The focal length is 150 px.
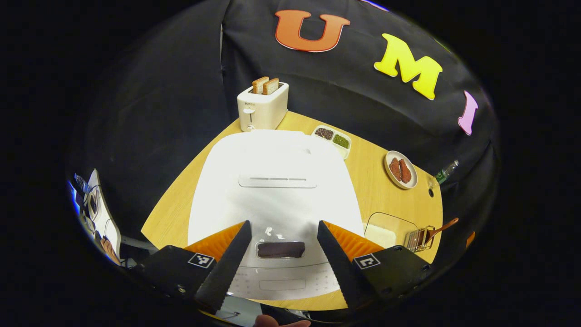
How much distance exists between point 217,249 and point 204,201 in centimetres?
8.9

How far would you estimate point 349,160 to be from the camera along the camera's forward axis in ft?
1.54

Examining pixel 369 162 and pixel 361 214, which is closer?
pixel 361 214

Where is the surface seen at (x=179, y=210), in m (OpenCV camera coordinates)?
(-0.294, 0.139, 0.285)

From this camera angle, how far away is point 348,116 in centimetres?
61.0

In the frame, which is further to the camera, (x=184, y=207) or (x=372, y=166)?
(x=372, y=166)

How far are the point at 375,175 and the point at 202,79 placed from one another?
85.7cm

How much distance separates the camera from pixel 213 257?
2.87 inches

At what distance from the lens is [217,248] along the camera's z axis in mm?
89

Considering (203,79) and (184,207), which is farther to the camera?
(203,79)

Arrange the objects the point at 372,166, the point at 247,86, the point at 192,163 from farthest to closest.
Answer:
the point at 247,86 > the point at 372,166 > the point at 192,163

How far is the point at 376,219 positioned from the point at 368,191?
103 millimetres

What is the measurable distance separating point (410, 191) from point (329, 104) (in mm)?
549

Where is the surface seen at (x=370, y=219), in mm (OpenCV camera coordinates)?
(222, 171, 330)

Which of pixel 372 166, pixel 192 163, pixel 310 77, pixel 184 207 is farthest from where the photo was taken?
pixel 310 77

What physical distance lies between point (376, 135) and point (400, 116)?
7.10 inches

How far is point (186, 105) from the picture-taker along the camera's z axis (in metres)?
0.49

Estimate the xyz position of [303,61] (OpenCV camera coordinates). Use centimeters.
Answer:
(6.1, -50.3, 46.6)

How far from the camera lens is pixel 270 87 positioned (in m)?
0.39

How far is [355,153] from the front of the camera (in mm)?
493

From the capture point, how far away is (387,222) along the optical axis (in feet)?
1.06

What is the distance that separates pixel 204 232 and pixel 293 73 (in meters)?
0.69

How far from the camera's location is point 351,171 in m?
0.44
